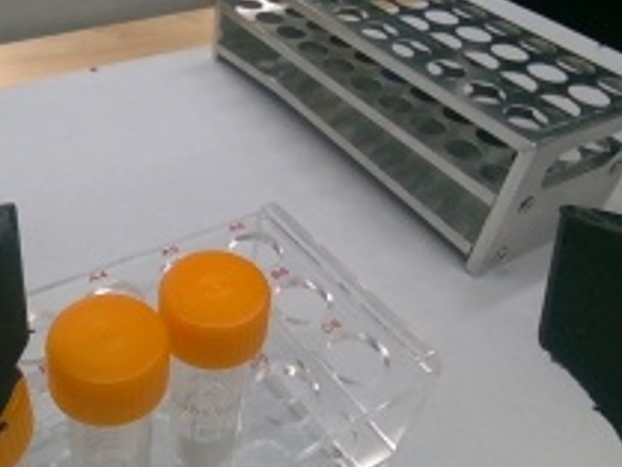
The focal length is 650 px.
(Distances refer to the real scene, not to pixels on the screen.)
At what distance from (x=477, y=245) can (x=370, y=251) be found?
4.8 centimetres

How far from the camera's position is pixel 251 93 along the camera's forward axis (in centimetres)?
41.4

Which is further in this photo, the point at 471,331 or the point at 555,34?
the point at 555,34

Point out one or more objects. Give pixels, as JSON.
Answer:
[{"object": "clear rack", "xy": [331, 364]}]

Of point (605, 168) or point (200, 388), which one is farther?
point (605, 168)

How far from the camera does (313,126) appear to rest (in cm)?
39.7

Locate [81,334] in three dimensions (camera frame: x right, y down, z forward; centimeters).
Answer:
(-3.8, 1.7, 10.2)

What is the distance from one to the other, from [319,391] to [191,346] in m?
0.063

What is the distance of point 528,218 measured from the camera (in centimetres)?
31.2

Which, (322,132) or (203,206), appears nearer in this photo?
(203,206)

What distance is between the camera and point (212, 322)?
0.110 meters

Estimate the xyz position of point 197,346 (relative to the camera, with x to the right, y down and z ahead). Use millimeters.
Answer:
(-20, 20, 111)

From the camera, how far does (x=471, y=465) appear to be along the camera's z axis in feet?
0.783

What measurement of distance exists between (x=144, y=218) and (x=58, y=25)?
1.932 metres

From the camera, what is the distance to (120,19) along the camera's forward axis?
2066 mm

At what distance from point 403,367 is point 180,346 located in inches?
3.16

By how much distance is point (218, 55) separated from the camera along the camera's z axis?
44.1cm

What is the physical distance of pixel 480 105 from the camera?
0.290 metres
